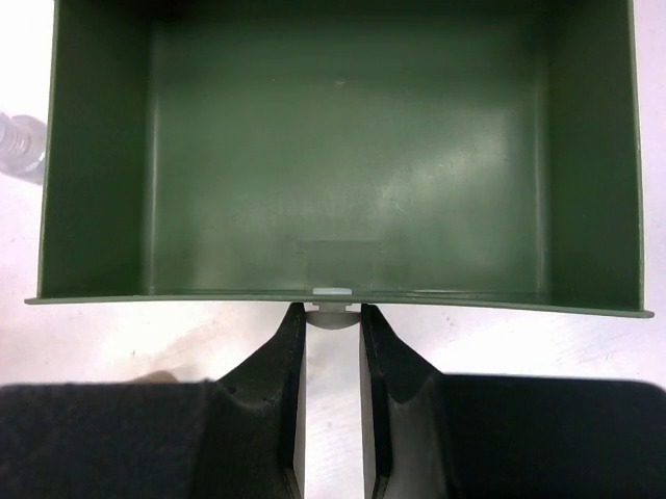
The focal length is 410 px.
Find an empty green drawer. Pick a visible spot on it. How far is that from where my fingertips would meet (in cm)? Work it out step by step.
Where the fingertips would meet: at (332, 316), depth ≈ 14.9 cm
Empty green drawer: at (343, 156), depth ≈ 18.2 cm
Forward = object depth - fingertip depth = 18.2 - 14.9 = 3.3 cm
Right of the fingertips ≈ 0.5 cm
Down from the fingertips ≈ -6.6 cm
Total distance = √(forward² + right² + down²) = √(3.3² + 0.5² + (-6.6)²) = 7.4 cm
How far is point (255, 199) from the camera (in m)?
0.18
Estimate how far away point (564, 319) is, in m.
0.31
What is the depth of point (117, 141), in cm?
16.5
